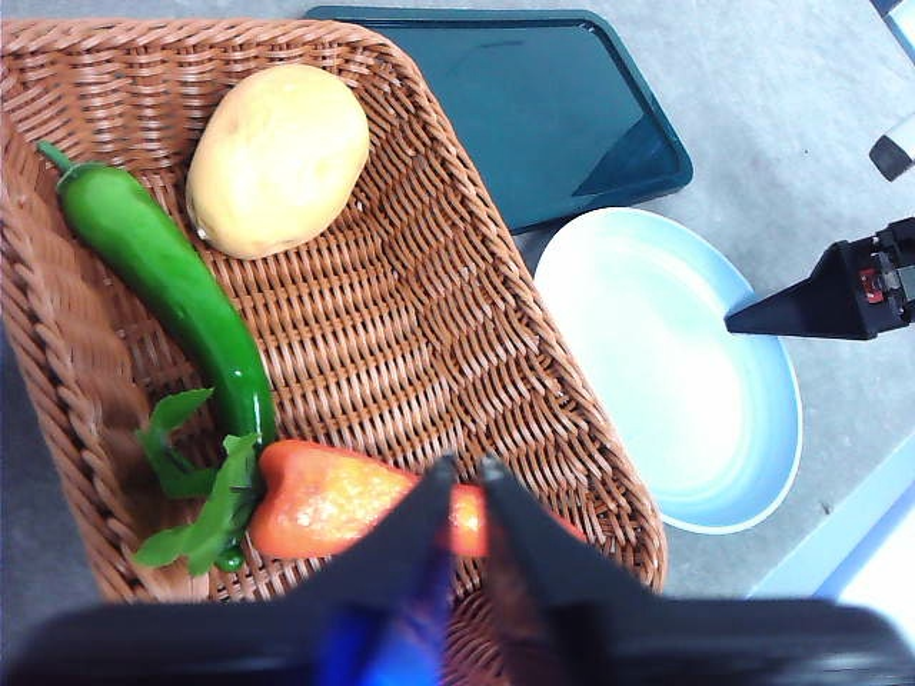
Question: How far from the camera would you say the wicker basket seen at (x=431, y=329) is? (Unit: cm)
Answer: The wicker basket seen at (x=431, y=329) sits about 31.9 centimeters away.

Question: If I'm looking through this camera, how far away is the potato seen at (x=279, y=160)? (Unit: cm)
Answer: Close to 25.3 centimeters.

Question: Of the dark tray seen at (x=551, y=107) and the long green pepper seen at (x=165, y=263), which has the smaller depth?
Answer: Should be the long green pepper.

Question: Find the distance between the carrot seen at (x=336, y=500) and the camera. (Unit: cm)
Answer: 21.7 centimeters from the camera.

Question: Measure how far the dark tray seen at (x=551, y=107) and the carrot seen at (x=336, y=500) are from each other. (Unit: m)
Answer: About 0.337 meters, straight-line.

